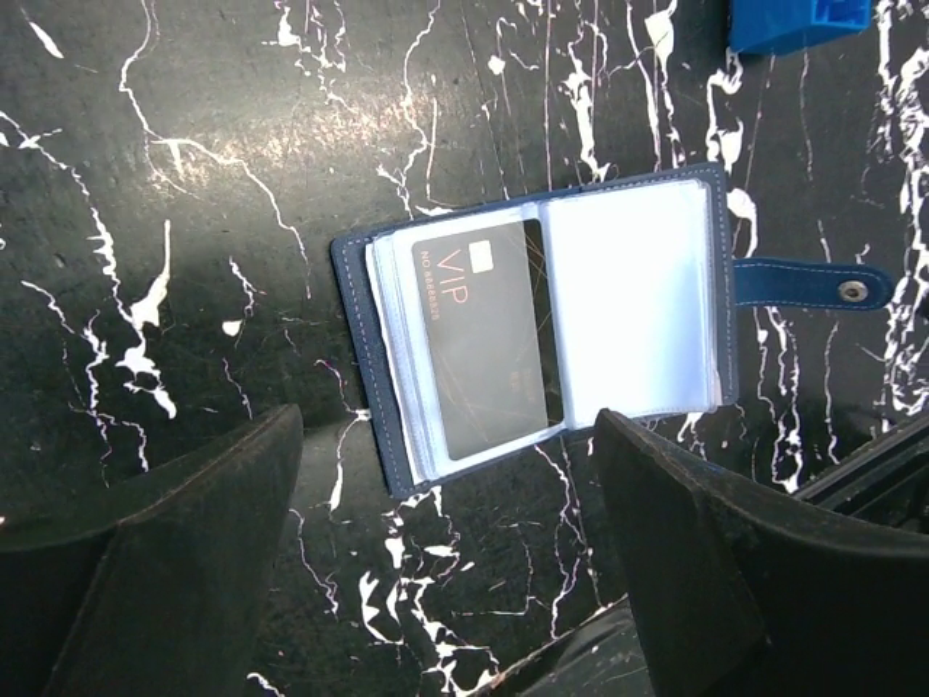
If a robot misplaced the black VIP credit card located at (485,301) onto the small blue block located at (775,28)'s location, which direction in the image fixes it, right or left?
left

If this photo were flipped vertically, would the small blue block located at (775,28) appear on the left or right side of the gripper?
right

